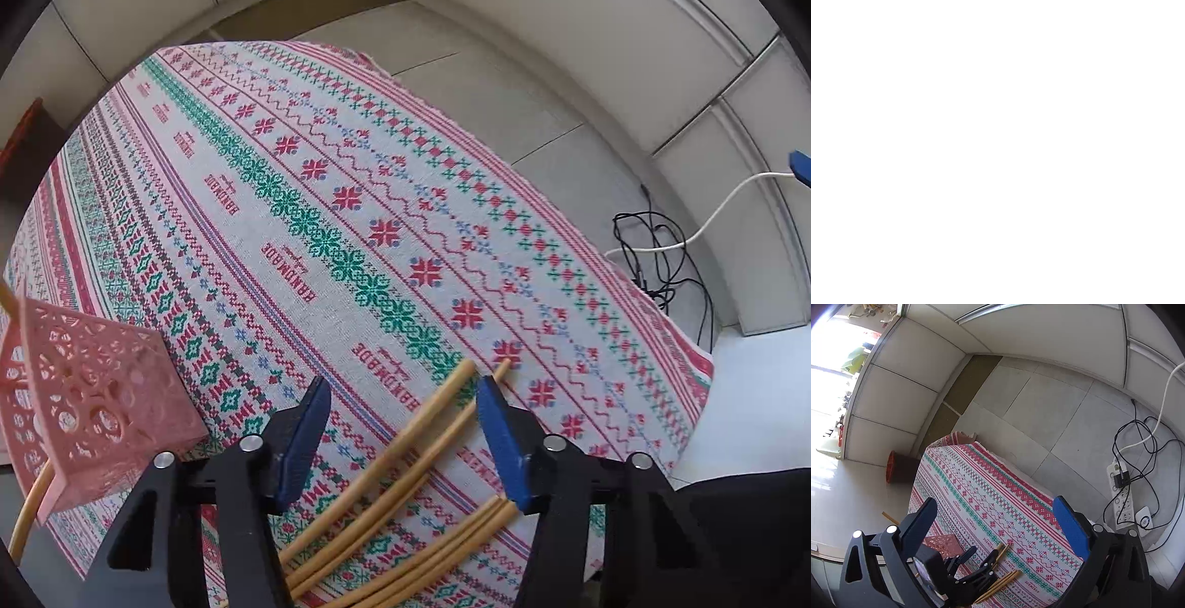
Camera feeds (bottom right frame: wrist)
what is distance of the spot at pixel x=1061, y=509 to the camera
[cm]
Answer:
9.3 cm from the camera.
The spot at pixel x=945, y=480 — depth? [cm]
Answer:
I'd say 41.7 cm.
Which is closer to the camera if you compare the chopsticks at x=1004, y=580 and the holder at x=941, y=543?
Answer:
the chopsticks
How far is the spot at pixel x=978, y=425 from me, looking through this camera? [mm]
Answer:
It's roughly 751 mm from the lens.
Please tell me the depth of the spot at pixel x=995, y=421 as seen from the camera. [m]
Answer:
Looks like 0.680 m.
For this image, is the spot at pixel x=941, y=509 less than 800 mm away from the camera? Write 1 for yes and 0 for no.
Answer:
1
